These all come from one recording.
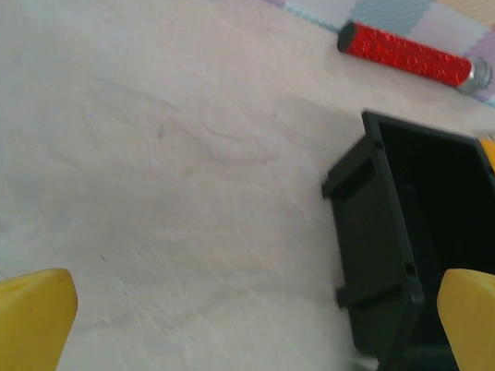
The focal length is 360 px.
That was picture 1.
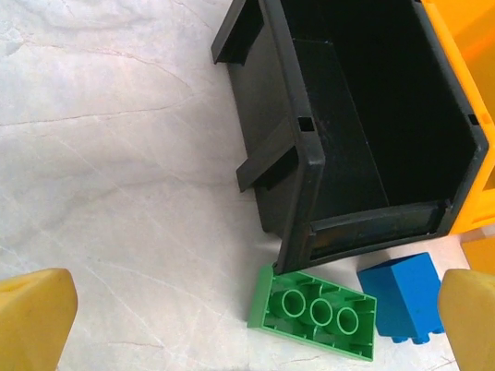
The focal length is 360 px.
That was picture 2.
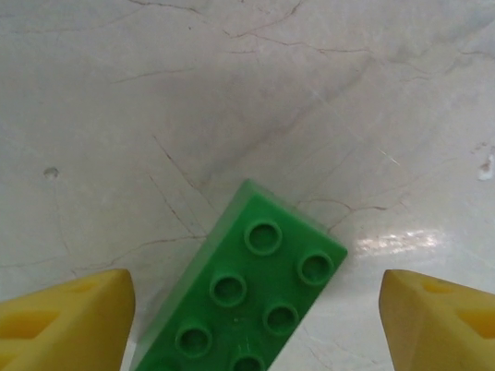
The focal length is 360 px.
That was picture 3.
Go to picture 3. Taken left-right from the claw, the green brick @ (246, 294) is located 0.3 centimeters left.
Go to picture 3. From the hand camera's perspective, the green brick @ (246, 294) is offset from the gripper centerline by 0.1 centimeters down.
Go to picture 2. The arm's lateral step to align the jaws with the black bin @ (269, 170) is 0.7 centimeters right.
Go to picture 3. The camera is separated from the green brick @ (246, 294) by 9.3 centimeters.
